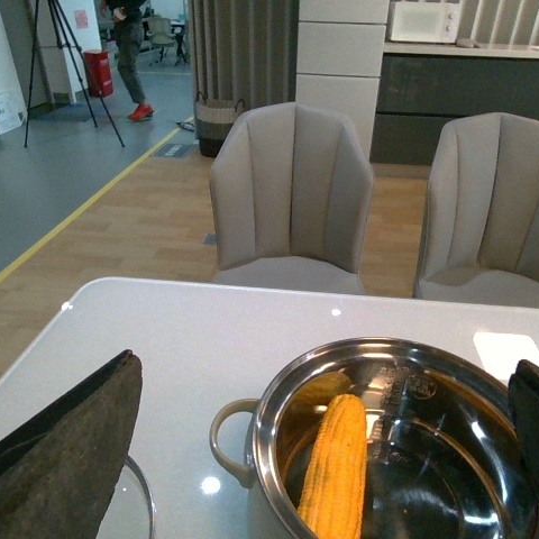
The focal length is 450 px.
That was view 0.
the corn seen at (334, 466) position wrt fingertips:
right 3.4 cm, down 24.1 cm, forward 15.6 cm
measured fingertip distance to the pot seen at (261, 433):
28.3 cm
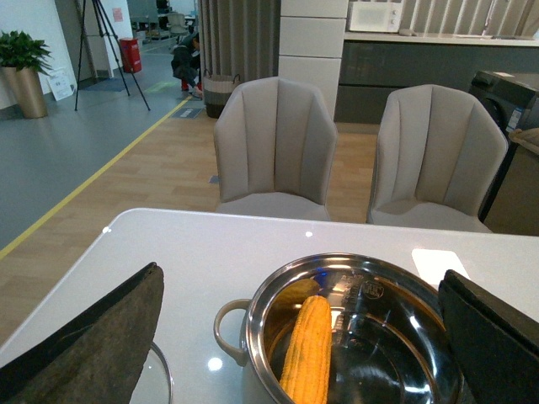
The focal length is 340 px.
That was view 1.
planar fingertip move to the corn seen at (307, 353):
right 3.3 cm, down 24.2 cm
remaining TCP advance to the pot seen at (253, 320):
17.9 cm
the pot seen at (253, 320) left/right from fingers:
left 2.6 cm
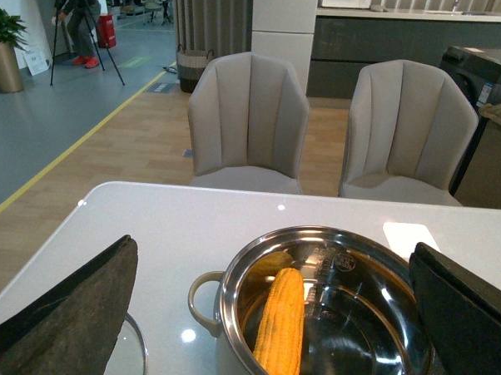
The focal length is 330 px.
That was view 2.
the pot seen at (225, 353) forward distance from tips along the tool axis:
12.1 cm
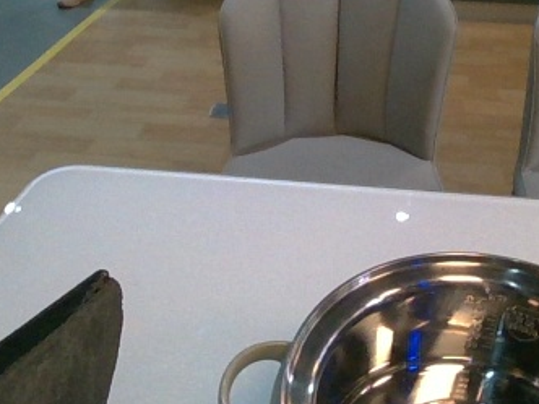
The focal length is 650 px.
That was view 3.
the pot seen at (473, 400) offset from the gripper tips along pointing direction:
23.3 cm
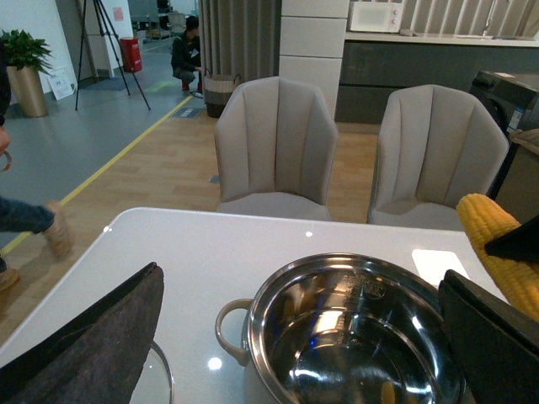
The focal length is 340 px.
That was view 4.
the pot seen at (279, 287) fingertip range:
31.8 cm
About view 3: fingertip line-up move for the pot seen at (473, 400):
right 9.6 cm, down 30.1 cm
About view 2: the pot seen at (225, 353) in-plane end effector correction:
left 2.4 cm, down 24.5 cm
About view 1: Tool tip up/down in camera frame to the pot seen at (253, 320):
down
